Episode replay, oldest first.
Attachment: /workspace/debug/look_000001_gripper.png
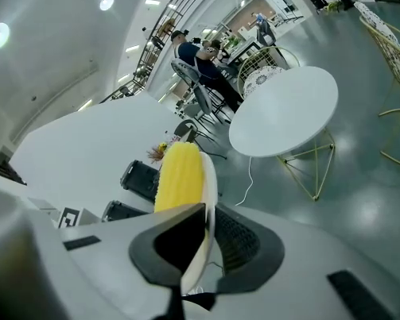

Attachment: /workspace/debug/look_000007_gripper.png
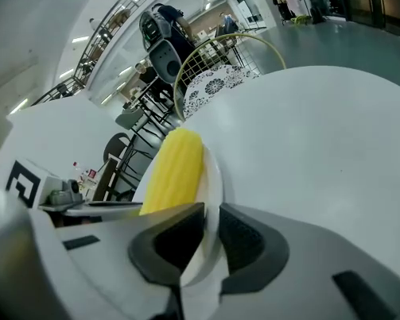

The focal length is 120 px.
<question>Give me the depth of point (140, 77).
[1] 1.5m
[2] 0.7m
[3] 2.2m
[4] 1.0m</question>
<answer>3</answer>
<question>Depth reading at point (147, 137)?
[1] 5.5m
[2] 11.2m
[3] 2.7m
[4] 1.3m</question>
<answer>3</answer>
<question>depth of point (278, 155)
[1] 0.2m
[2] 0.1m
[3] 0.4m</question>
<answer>2</answer>
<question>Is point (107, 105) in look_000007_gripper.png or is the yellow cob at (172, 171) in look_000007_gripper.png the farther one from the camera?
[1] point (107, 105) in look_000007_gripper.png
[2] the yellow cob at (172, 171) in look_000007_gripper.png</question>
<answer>1</answer>
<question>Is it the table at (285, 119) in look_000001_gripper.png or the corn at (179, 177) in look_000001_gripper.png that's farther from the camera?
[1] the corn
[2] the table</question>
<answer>2</answer>
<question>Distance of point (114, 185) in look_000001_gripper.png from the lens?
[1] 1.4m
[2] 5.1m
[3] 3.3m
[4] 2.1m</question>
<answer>4</answer>
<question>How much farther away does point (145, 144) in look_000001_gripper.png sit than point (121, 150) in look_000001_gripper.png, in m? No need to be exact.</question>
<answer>0.4m</answer>
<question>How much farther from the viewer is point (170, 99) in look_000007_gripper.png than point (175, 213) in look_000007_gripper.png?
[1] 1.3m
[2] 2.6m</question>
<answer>2</answer>
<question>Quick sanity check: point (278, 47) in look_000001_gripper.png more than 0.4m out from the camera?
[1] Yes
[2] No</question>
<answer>1</answer>
